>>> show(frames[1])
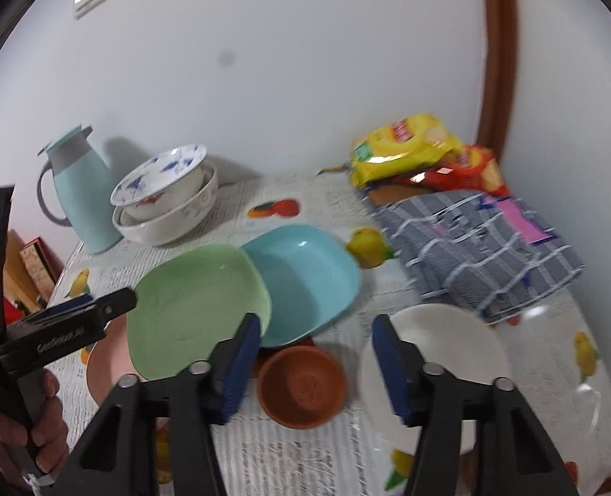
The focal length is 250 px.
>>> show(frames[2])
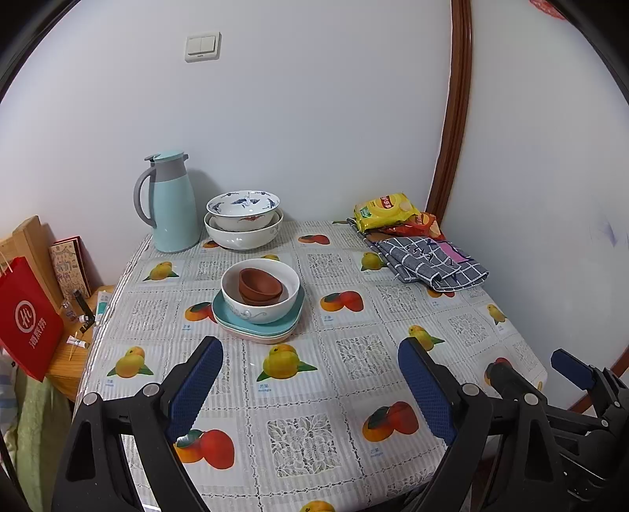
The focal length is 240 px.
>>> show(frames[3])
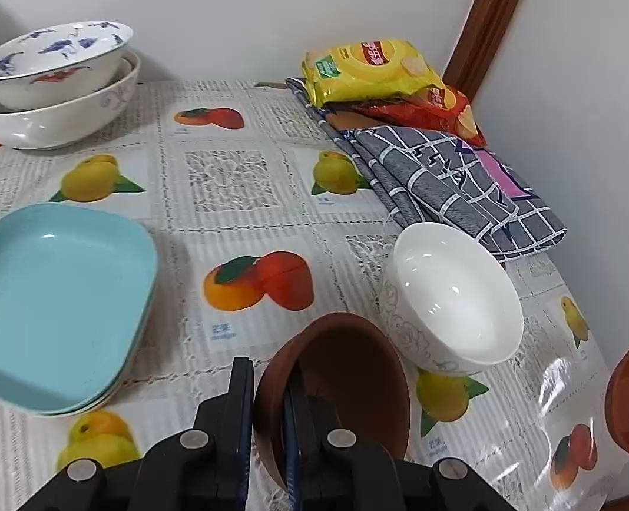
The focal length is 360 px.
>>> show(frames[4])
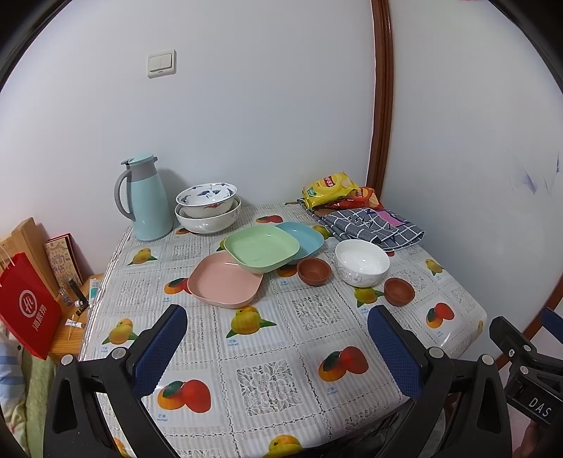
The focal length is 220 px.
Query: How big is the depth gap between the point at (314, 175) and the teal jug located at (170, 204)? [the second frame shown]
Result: With the teal jug located at (170, 204) set to zero depth, the point at (314, 175) sits at 20.0 centimeters.
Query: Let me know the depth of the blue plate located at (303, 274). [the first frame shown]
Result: Looking through the camera, the blue plate located at (303, 274) is about 28.8 centimeters away.
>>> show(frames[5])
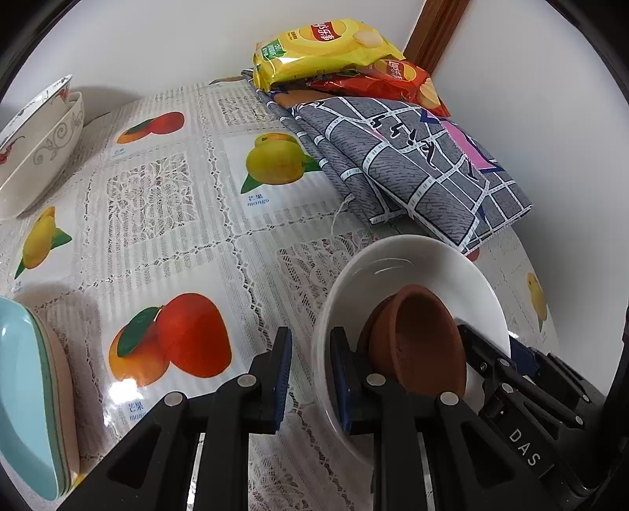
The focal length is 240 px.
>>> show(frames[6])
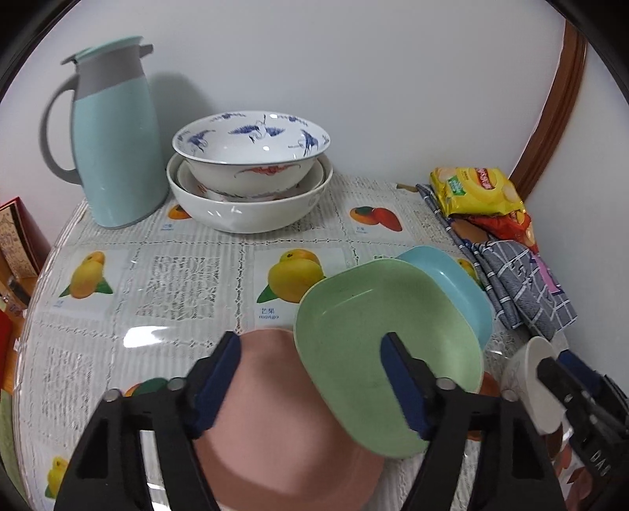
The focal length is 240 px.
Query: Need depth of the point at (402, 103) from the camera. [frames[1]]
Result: The camera sees the point at (402, 103) at a depth of 42.3 centimeters.
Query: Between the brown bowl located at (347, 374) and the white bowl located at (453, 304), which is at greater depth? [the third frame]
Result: Out of the brown bowl located at (347, 374) and the white bowl located at (453, 304), the one further from the camera is the white bowl.
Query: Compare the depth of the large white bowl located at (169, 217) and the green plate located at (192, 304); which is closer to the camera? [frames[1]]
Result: Between the large white bowl located at (169, 217) and the green plate located at (192, 304), the one that comes first in depth is the green plate.
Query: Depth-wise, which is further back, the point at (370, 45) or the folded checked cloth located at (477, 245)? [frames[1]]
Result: Measured from the camera, the farther of the point at (370, 45) and the folded checked cloth located at (477, 245) is the point at (370, 45).
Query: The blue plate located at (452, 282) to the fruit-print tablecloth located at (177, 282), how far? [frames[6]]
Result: A straight line from the blue plate located at (452, 282) to the fruit-print tablecloth located at (177, 282) would be 31.3 centimeters long.
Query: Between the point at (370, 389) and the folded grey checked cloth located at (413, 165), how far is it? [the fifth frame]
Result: The segment joining the folded grey checked cloth located at (413, 165) and the point at (370, 389) has a length of 14.5 centimeters.
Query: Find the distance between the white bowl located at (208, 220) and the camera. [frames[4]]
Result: Measured from the camera, the white bowl located at (208, 220) is 52.9 centimeters away.
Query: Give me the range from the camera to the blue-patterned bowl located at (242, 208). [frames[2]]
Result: The depth of the blue-patterned bowl located at (242, 208) is 62.5 centimeters.
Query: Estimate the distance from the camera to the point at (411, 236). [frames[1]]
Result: From the lens, the point at (411, 236) is about 26.0 centimeters away.
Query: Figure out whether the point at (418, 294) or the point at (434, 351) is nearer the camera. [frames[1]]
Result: Between the point at (434, 351) and the point at (418, 294), the one that comes first in depth is the point at (434, 351).
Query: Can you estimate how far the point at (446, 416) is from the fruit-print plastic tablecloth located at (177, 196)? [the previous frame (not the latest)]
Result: The Euclidean distance from the fruit-print plastic tablecloth located at (177, 196) to the point at (446, 416) measures 20.8 centimeters.
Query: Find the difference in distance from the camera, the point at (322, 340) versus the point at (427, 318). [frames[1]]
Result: The extra depth of the point at (322, 340) over the point at (427, 318) is 4.9 centimeters.
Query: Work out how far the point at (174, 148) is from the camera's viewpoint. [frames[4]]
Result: The camera sees the point at (174, 148) at a depth of 57.6 centimeters.
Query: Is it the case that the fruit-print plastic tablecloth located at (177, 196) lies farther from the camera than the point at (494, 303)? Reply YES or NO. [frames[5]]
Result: YES
